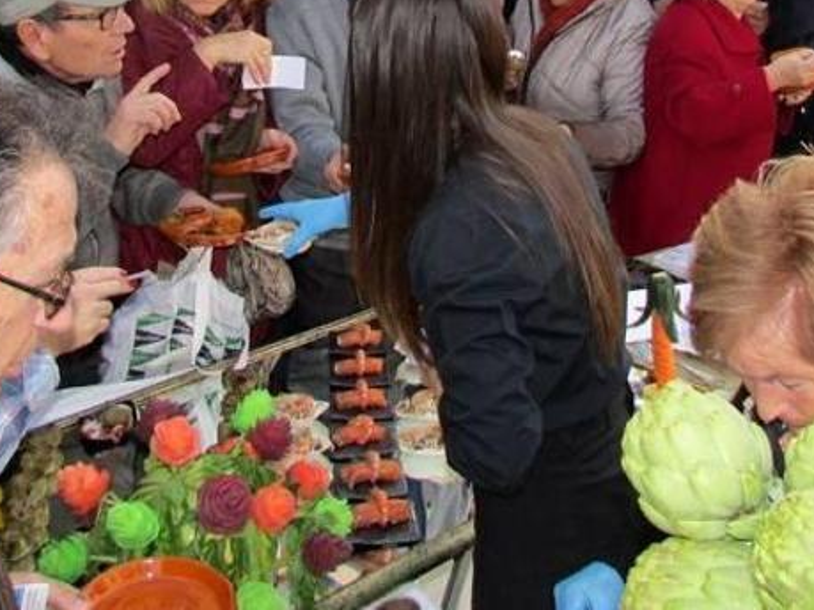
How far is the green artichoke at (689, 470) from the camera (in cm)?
94.7
